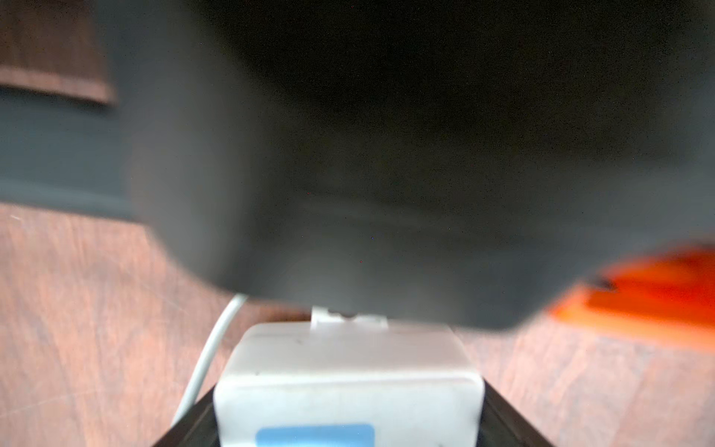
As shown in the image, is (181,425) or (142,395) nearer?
(181,425)

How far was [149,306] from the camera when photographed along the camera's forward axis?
0.094m

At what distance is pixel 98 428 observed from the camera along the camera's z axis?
113mm

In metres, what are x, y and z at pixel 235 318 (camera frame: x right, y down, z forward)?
(-0.045, 0.033, 0.095)

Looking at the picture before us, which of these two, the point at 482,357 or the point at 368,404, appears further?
the point at 482,357

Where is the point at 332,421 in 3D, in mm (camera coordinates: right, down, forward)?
(-7, 55, 75)

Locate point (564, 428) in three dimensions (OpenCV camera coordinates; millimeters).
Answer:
(91, 83, 108)

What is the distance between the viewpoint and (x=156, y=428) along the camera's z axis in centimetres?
11.3

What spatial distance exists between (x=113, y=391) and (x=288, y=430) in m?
0.090

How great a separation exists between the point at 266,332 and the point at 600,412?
14.1cm

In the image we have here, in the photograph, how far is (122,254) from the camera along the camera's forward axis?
0.290 ft

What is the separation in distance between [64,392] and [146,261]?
0.078m

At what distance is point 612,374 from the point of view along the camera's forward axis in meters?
0.100

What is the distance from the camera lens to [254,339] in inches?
3.21

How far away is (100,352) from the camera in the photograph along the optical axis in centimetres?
10.1

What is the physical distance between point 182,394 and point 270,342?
0.061 metres

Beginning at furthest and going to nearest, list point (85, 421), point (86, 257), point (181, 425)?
point (85, 421) → point (86, 257) → point (181, 425)

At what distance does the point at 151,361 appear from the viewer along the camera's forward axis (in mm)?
102

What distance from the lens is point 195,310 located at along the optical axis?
0.094 metres

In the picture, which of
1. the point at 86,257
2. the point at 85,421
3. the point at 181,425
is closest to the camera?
the point at 181,425

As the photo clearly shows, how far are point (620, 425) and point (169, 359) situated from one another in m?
0.192

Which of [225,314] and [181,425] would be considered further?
[225,314]

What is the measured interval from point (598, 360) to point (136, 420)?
0.197m
